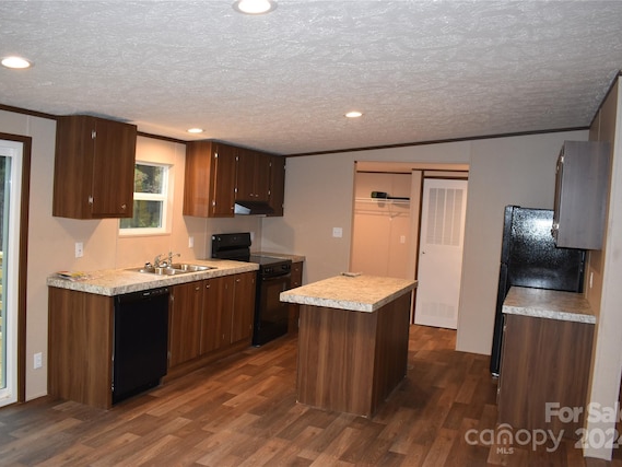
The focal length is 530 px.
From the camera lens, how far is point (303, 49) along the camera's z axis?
2.49 meters

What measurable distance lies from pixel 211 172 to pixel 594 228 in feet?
11.2

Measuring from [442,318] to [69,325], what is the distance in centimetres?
472

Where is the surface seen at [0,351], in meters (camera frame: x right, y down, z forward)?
(-2.20, 0.84, 3.74)

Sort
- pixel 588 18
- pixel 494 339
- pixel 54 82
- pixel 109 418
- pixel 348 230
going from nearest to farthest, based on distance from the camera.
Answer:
1. pixel 588 18
2. pixel 54 82
3. pixel 109 418
4. pixel 494 339
5. pixel 348 230

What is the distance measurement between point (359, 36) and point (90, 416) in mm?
3011

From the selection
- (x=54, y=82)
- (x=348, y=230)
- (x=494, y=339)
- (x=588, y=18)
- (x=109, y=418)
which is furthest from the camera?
(x=348, y=230)

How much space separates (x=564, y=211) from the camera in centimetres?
359

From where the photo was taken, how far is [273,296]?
18.8 ft

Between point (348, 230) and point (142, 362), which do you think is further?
point (348, 230)

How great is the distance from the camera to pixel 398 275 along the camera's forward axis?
7901 millimetres

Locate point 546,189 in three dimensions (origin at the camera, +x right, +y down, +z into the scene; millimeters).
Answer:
(2400, -446, 5411)

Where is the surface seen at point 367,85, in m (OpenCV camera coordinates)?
(0.34, -0.90, 3.21)

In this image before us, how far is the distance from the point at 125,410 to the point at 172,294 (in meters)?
0.93

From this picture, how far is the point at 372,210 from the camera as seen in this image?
813 centimetres

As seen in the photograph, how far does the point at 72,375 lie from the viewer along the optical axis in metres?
3.84

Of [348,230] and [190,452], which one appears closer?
[190,452]

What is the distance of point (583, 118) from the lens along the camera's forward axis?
15.4ft

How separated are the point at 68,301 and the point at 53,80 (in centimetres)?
164

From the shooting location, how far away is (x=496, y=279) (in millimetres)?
5608

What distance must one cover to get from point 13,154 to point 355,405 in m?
2.99

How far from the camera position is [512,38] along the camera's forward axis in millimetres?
2434

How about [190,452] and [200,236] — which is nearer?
[190,452]
